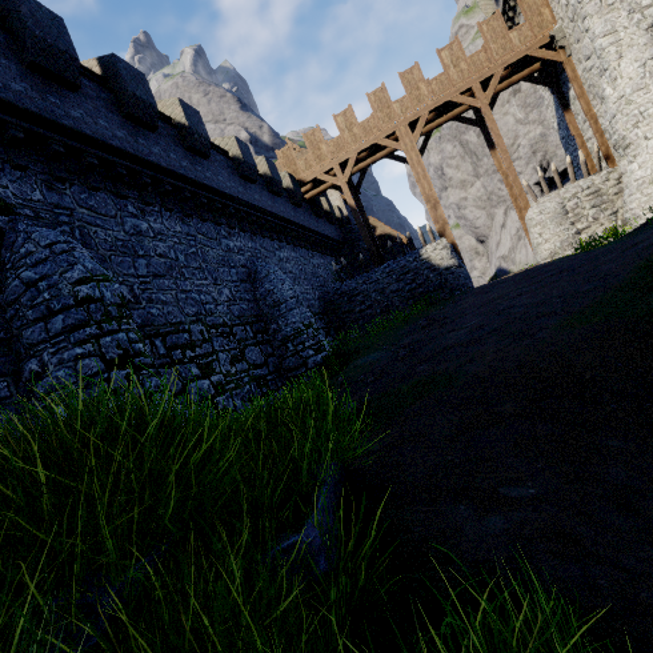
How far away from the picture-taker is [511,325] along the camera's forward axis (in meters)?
10.1

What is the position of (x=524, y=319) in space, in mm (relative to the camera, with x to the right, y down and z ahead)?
(4544, -144, 10177)

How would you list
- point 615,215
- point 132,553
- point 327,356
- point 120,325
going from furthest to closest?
point 615,215
point 327,356
point 120,325
point 132,553

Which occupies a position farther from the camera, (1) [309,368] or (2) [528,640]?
(1) [309,368]

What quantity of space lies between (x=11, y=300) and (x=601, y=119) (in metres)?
24.5

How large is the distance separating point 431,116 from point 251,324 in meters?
16.9

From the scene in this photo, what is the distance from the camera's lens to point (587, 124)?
2285 cm

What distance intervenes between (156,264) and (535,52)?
69.6 feet

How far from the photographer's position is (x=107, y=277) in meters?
8.39

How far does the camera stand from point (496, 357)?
831cm

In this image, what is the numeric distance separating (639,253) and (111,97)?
1483cm

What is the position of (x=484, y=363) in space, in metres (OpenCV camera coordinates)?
(2.99, 0.72, 8.30)

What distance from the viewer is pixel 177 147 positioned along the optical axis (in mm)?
15109

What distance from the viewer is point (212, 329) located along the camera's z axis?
1353 centimetres

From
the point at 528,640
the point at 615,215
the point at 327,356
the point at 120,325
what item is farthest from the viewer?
the point at 615,215

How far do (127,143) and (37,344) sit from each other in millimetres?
7547

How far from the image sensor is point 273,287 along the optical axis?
57.4ft

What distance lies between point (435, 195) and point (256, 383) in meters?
15.2

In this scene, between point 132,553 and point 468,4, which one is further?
point 468,4

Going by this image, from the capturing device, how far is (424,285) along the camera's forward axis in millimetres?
23422

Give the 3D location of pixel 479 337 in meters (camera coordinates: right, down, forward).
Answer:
(3.56, 0.29, 10.25)

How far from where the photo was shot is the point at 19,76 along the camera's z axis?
31.2 feet

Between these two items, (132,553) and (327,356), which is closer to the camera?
(132,553)
